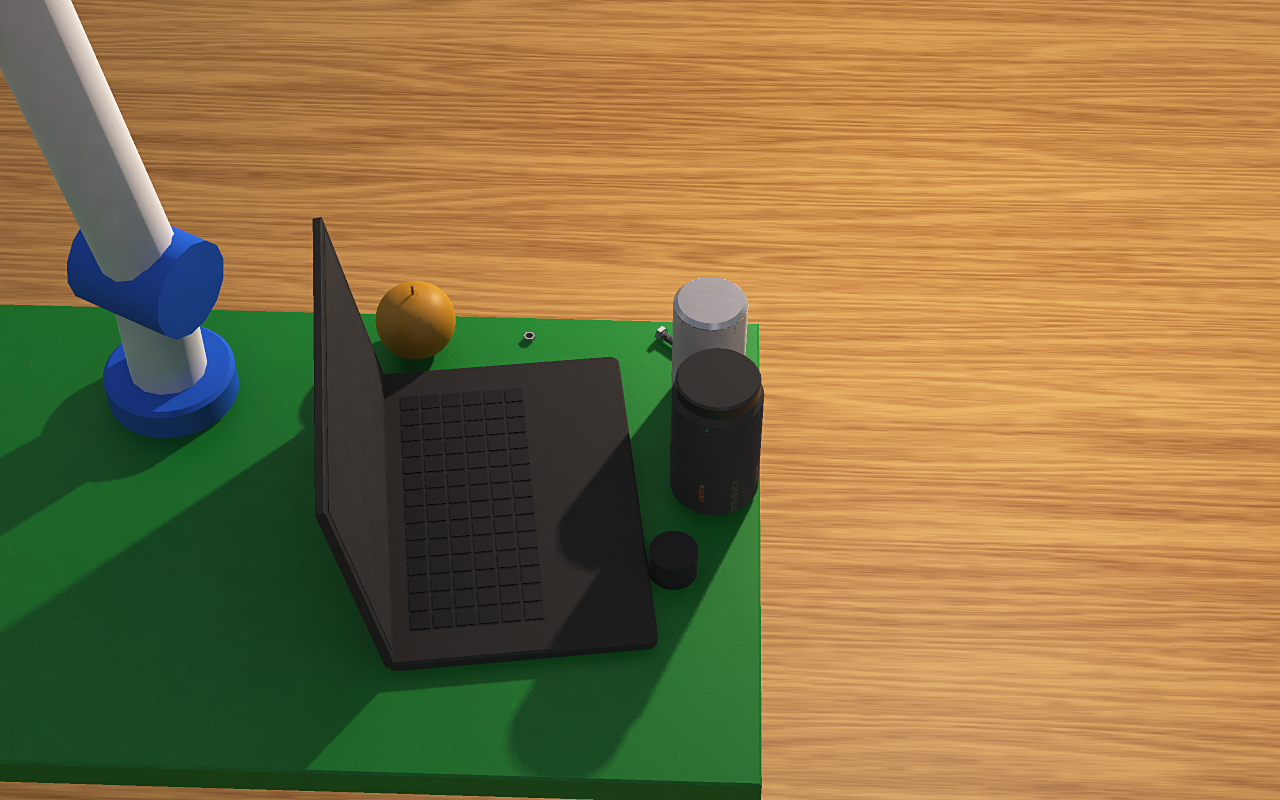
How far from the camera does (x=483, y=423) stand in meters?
1.92

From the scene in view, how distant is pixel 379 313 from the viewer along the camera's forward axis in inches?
77.05

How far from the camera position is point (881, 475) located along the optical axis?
2897 millimetres

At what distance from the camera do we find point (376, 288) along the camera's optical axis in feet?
10.30

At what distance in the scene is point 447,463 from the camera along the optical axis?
6.181ft

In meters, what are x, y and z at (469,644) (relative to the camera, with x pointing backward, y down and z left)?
(-1.752, 0.201, 0.140)

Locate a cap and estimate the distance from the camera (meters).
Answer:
(673,560), 1.791 meters

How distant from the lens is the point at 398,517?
1843 millimetres

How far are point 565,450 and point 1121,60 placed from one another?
1924 mm

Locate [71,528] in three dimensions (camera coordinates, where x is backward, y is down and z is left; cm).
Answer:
(-185.0, 11.2, 49.4)

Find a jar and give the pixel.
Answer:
[716,431]

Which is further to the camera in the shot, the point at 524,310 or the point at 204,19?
the point at 204,19

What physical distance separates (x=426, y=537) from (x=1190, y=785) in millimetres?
1174

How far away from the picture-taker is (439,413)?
1.93 m

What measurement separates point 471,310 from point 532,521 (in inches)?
51.21

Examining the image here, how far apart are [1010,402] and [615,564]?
130.5 centimetres

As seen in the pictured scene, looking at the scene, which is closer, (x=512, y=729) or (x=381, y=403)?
(x=512, y=729)

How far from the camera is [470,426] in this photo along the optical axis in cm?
191.4
